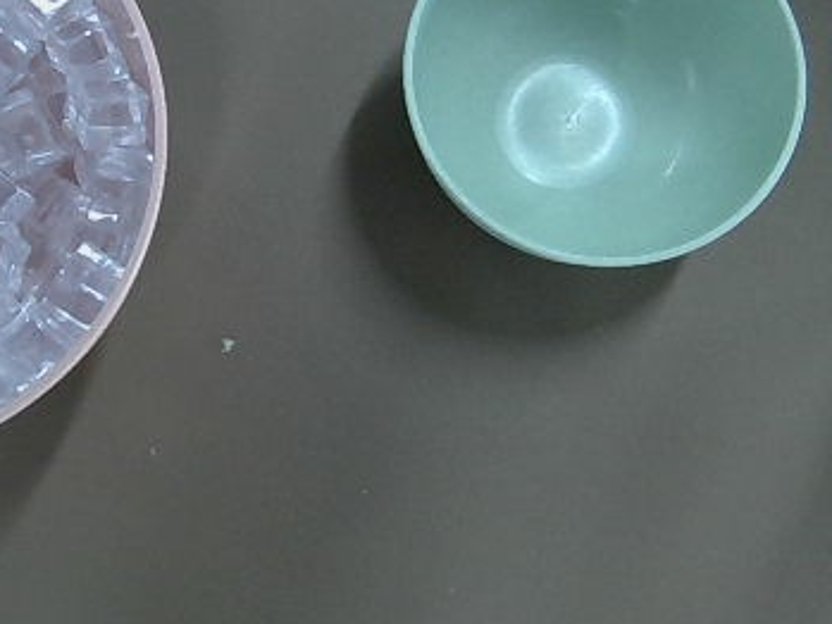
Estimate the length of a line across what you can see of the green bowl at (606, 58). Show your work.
Physical size ≈ 13.3 cm
Opposite edges: (404, 76), (804, 76)
Size in the image = 804 − 404 = 400 px
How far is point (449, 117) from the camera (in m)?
0.399
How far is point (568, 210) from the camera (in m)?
0.406
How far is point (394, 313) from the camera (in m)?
0.417
